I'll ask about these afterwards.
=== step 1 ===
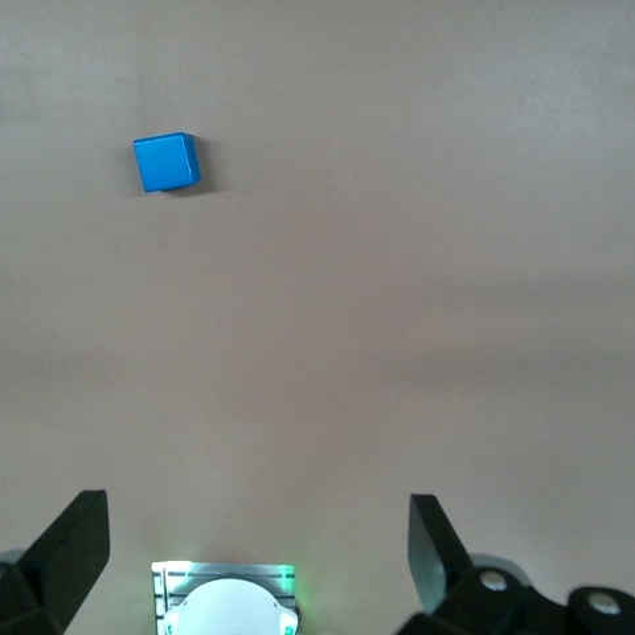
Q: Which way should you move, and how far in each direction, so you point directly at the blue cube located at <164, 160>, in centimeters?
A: Correction is 11.5 cm left and 17.4 cm up.
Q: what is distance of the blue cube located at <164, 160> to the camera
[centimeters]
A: It's 49.2 cm away.
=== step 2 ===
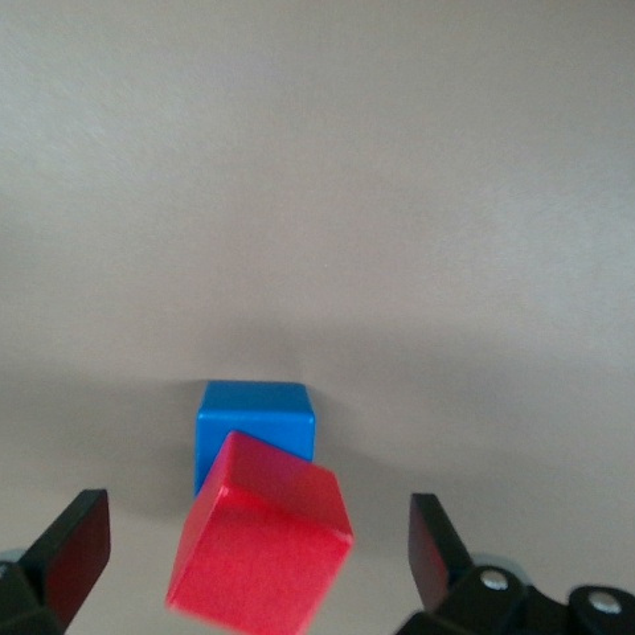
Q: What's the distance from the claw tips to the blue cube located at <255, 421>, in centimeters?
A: roughly 5.3 cm
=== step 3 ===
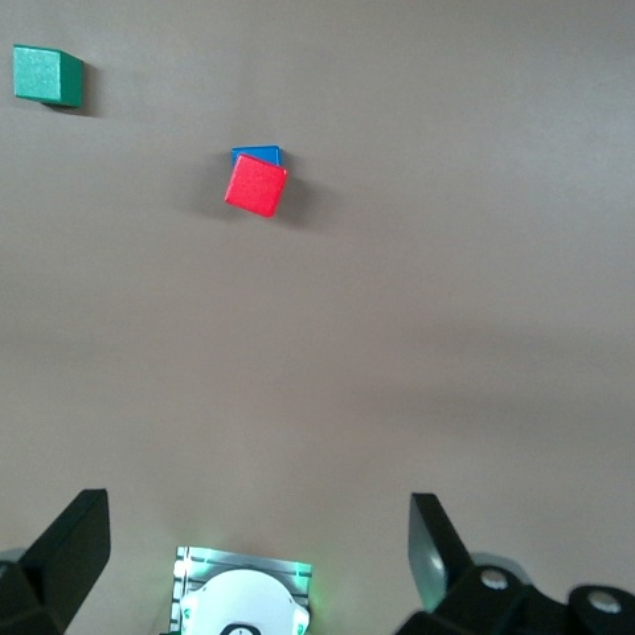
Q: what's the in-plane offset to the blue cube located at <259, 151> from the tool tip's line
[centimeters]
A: Needs 2.6 cm left and 19.1 cm up to point at the blue cube located at <259, 151>.
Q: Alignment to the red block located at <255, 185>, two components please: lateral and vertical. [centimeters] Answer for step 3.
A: Move the gripper 2.7 cm left and 15.0 cm up.
